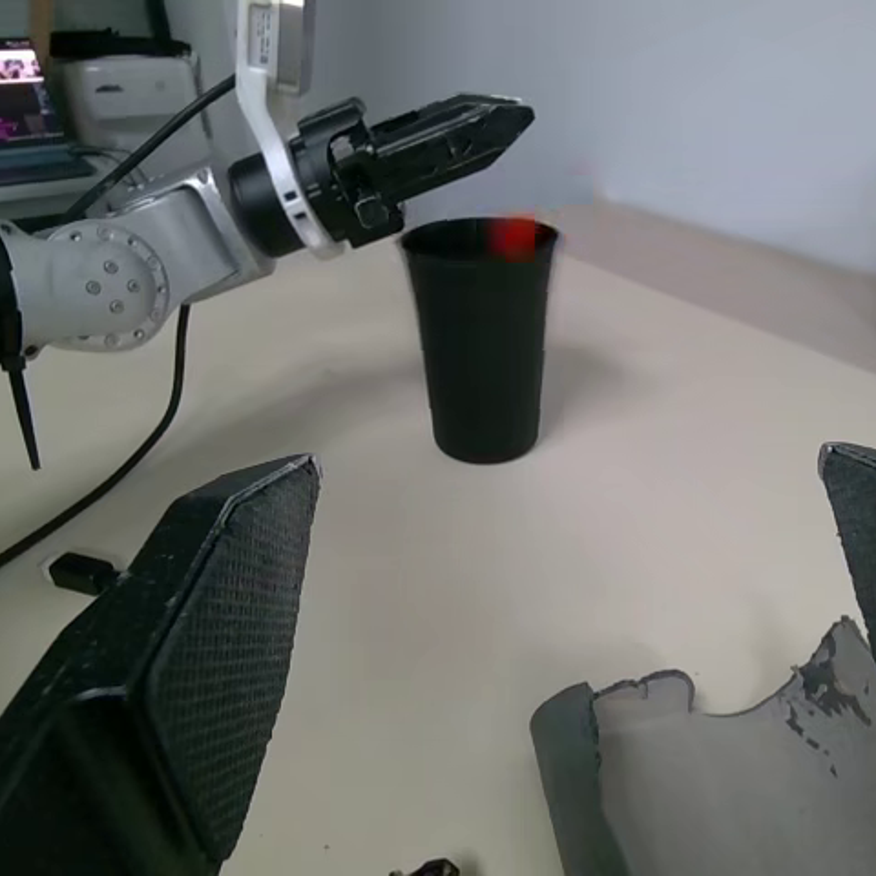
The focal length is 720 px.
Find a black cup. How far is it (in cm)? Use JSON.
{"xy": [475, 373], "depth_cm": 35.8}
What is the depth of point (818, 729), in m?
0.230
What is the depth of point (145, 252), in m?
0.318
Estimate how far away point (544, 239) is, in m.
0.360
